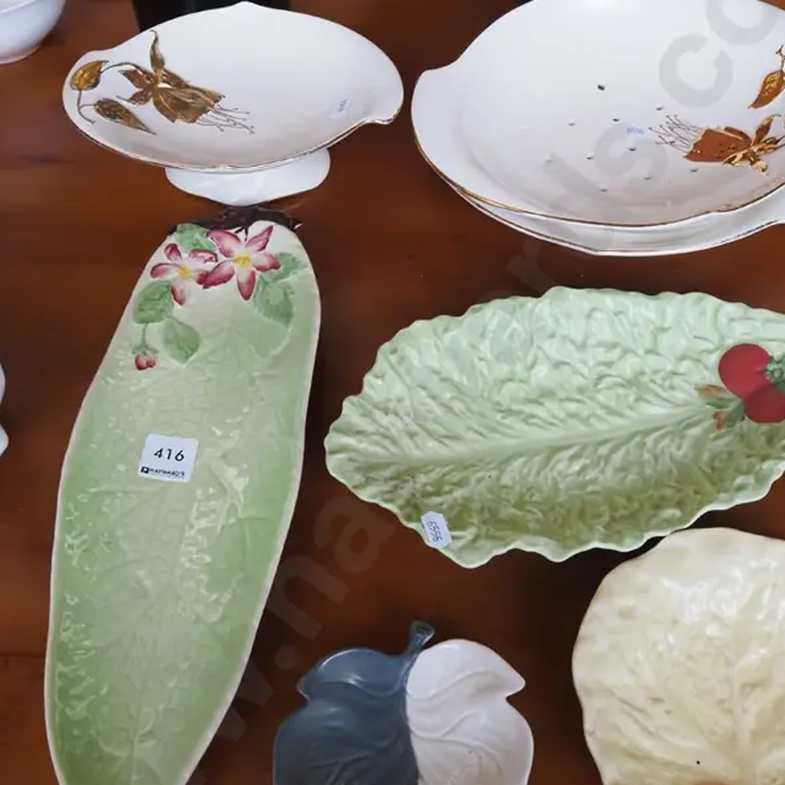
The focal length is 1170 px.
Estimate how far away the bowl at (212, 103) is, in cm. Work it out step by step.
Edge pixels: (93, 142), (392, 62)
True size ≈ 17.6 cm
Size in pixels = √((392 − 93)² + (142 − 62)²) = 310 px
Distance = focal length × true size / size in pixels = 1170 × 17.6 / 310 = 66.4 cm
